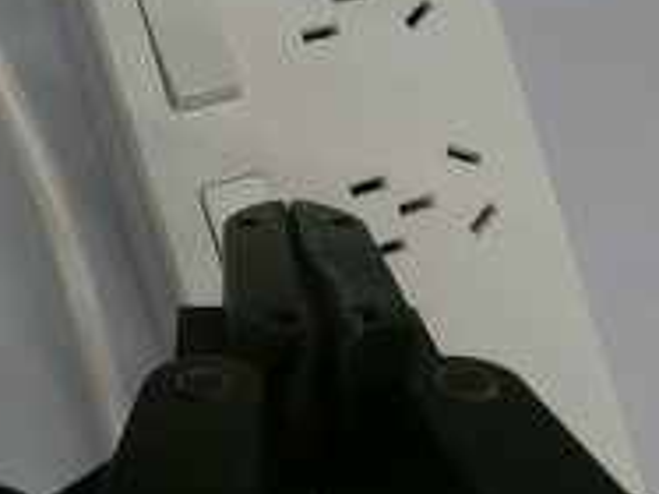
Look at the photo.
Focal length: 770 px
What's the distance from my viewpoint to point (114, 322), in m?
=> around 0.15 m
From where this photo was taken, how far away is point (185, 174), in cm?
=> around 14 cm
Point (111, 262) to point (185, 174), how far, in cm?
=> around 3 cm
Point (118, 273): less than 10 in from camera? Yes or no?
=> yes
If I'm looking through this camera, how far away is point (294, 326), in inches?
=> around 3 in
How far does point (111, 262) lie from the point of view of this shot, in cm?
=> around 15 cm
